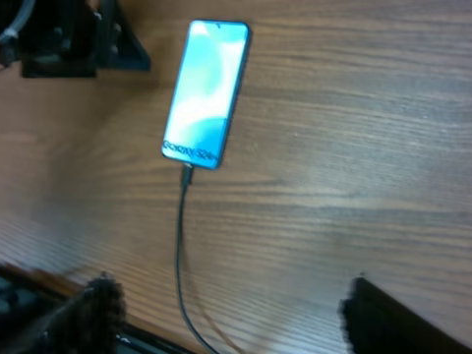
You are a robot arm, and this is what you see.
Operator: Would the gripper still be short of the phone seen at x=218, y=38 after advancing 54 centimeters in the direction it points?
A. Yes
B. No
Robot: B.
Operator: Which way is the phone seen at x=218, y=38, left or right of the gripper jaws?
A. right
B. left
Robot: B.
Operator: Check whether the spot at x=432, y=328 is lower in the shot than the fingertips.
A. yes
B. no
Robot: A.
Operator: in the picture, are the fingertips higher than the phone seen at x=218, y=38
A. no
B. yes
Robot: A.
